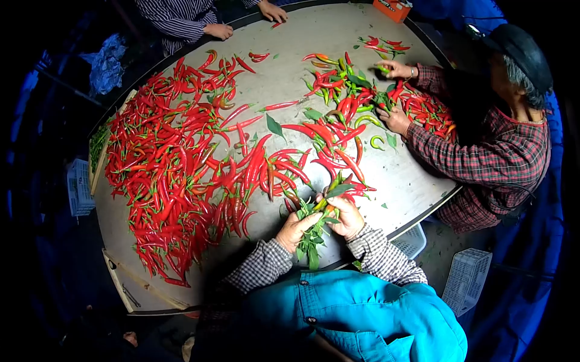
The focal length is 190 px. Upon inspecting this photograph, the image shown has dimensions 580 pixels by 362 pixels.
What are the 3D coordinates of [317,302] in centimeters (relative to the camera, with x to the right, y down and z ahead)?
(3.7, 17.3, 22.9)

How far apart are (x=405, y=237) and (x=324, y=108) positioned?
3.721 ft

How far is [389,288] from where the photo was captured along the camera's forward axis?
0.243m

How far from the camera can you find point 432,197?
0.541 metres

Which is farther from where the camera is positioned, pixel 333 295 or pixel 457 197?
pixel 457 197

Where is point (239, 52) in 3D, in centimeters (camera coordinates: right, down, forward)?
(-23.3, -58.5, 65.9)

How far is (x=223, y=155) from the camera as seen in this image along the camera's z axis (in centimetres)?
60.5

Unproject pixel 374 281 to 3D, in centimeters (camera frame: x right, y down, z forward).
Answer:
(14.0, 16.7, 26.0)

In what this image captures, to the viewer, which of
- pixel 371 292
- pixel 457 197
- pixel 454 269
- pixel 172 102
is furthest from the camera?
pixel 454 269

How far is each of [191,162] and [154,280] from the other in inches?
22.13

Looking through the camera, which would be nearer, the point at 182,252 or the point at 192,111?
the point at 182,252

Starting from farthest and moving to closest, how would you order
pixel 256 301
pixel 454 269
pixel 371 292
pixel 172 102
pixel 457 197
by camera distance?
pixel 454 269
pixel 172 102
pixel 457 197
pixel 256 301
pixel 371 292

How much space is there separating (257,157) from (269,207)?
162 mm

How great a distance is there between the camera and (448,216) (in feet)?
1.980

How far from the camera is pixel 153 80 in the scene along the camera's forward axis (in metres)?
0.653

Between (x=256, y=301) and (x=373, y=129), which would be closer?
(x=256, y=301)

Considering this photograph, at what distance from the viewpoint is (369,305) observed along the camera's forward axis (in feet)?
0.673

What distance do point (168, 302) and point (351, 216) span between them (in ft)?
2.570

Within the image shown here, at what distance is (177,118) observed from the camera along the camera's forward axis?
0.639 m

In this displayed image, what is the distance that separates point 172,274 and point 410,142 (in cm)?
100.9

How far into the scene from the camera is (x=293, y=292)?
26.3cm

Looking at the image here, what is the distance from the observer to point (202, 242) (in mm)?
561

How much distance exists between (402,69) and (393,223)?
54.9 cm
